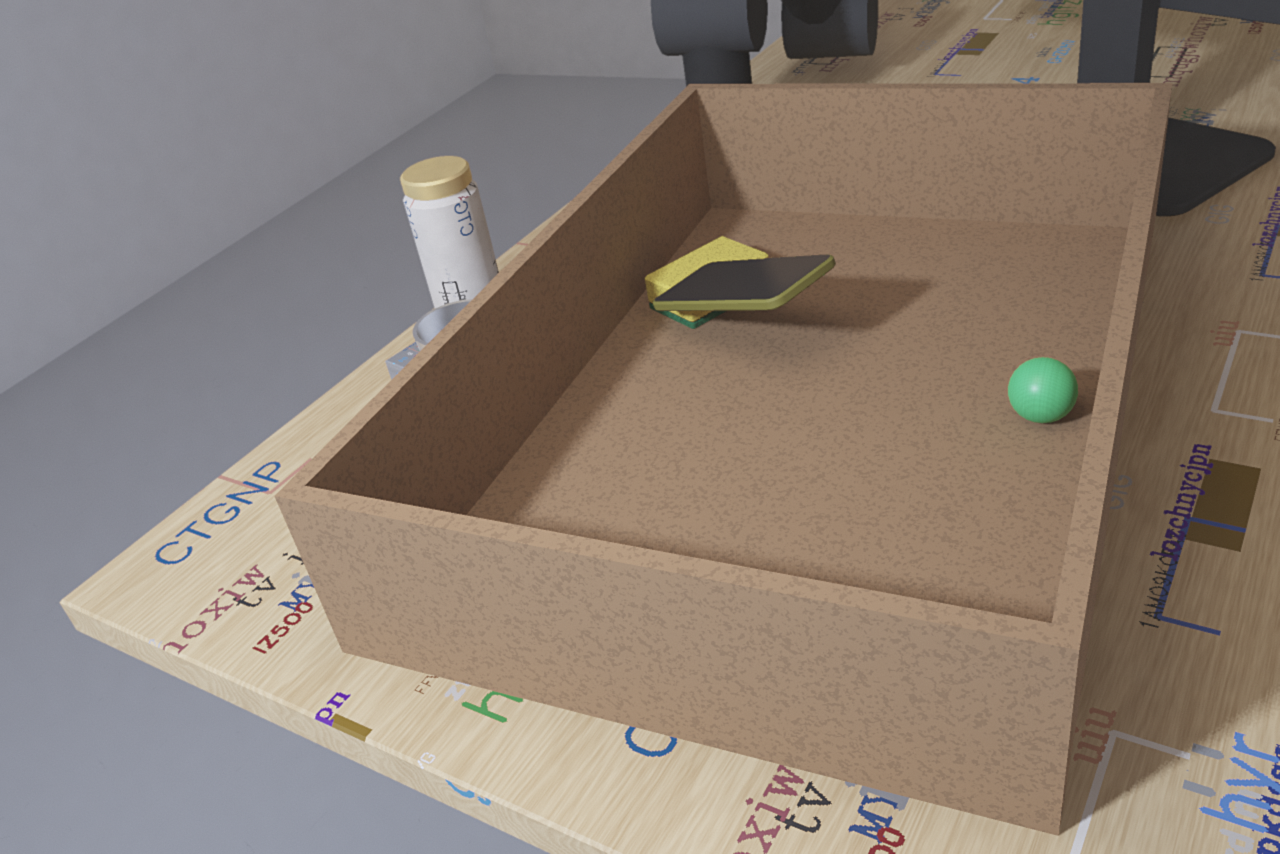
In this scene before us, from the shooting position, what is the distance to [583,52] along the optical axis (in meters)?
4.018

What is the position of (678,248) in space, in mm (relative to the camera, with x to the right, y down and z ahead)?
(35, -162, 1014)

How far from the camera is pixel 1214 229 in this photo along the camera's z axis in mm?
906

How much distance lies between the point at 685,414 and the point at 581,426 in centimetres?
7.6

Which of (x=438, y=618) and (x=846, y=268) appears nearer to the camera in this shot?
(x=438, y=618)

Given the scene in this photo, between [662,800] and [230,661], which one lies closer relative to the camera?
[662,800]

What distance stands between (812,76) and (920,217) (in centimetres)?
41.4

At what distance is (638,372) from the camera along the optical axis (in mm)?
856

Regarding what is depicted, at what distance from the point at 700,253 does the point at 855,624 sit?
516mm

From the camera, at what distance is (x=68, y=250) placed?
9.356 ft

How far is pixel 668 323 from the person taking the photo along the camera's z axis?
2.982 feet

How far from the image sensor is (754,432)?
772 millimetres

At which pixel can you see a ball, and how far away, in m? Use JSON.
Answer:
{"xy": [1043, 390], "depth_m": 0.706}

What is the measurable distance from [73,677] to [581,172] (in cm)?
203.0

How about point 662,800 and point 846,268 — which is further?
point 846,268

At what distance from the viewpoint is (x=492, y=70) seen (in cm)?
423.5

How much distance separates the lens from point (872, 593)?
0.471 m

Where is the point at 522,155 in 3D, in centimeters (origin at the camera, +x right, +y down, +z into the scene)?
(-37.0, -85.5, 352.9)

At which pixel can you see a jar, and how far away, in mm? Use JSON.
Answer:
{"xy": [449, 228], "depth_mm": 886}
